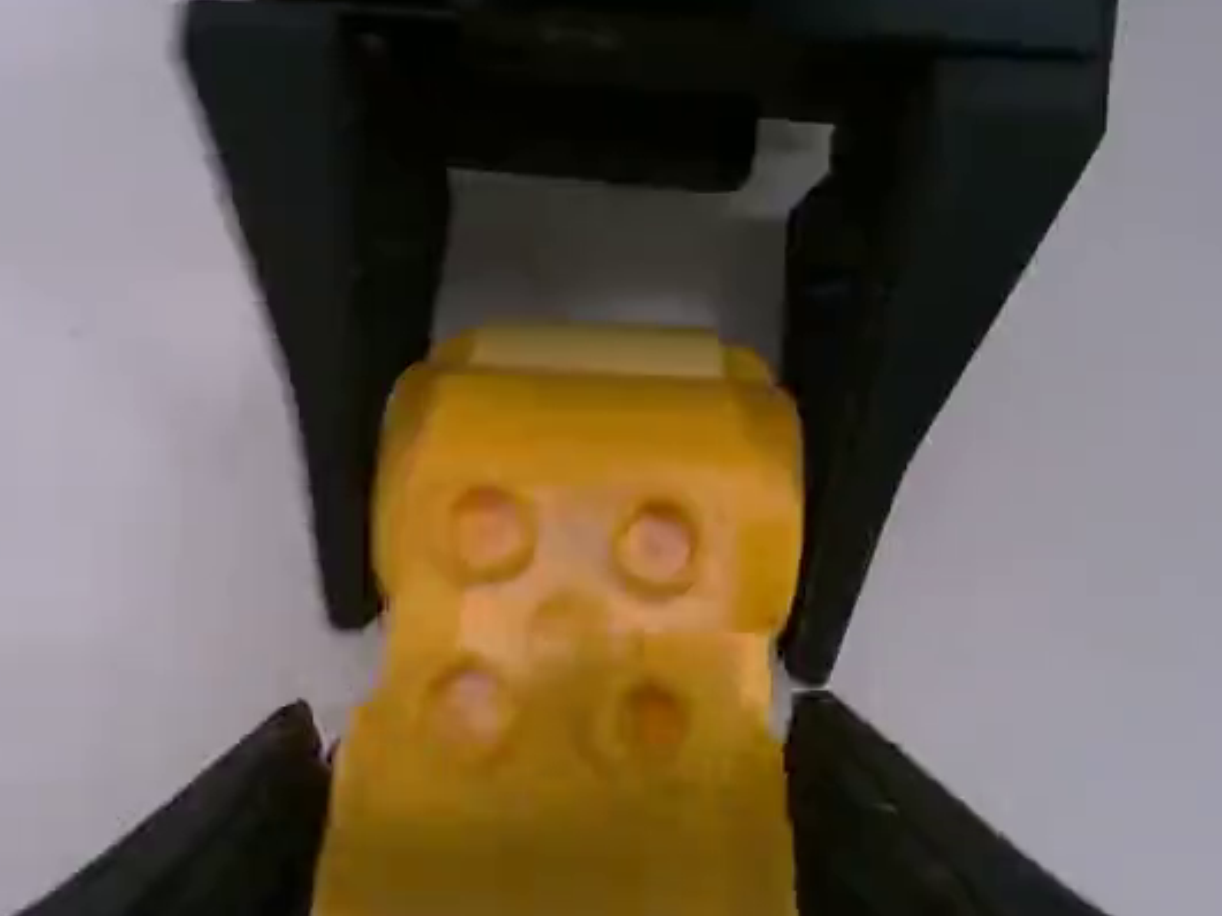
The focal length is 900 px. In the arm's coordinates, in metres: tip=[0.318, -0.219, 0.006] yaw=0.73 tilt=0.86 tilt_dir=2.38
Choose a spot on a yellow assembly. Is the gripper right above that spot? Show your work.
Yellow assembly: at (569, 657)
Spot straight below the gripper: (559, 747)
Gap right in the picture ≈ 0.002 m
Gap up in the picture ≈ 0.009 m
Picture right, in the arm's axes = (cos(yaw), sin(yaw)) = (cos(0.73), sin(0.73)) = (0.745, 0.667)
Picture up, in the arm's axes = (-sin(yaw), cos(yaw)) = (-0.667, 0.745)
Move = gap right · picture right + gap up · picture up = 0.002 · (0.745, 0.667) + 0.009 · (-0.667, 0.745) = (-0.005, 0.008) m
New position = tip + move = (0.318, -0.219) + (-0.005, 0.008) = (0.313, -0.211) m
Distance to move = √((-0.005)² + 0.008²) = 0.009 m
Lined up (within 0.02 m)? 0.009 < 0.02, so yes
